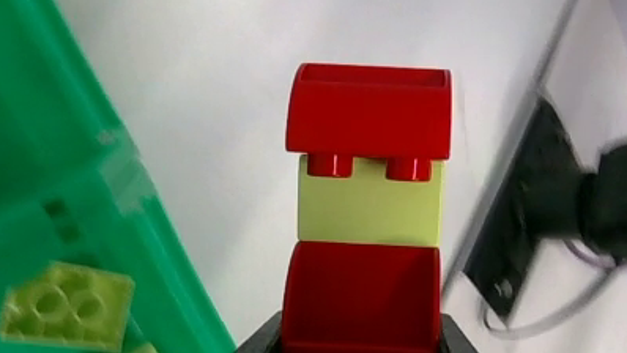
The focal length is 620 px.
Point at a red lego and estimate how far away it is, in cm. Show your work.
Location: (352, 111)
Endpoints: (289, 118), (449, 126)
Span in the image = √((449 − 289)² + (126 − 118)²) = 160 px
Real span ≈ 3.0 cm
Distance from the camera = focal length × real span ÷ span in the image = 620 × 3.0 ÷ 160 = 11.6 cm
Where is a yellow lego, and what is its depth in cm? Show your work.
Location: (363, 207)
Endpoints: (300, 199), (441, 204)
Span in the image = √((441 − 300)² + (204 − 199)²) = 141 px
Real span ≈ 2.9 cm
Distance from the camera = focal length × real span ÷ span in the image = 620 × 2.9 ÷ 141 = 12.8 cm
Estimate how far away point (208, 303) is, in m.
0.281
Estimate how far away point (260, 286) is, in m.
0.347
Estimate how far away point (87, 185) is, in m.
0.197
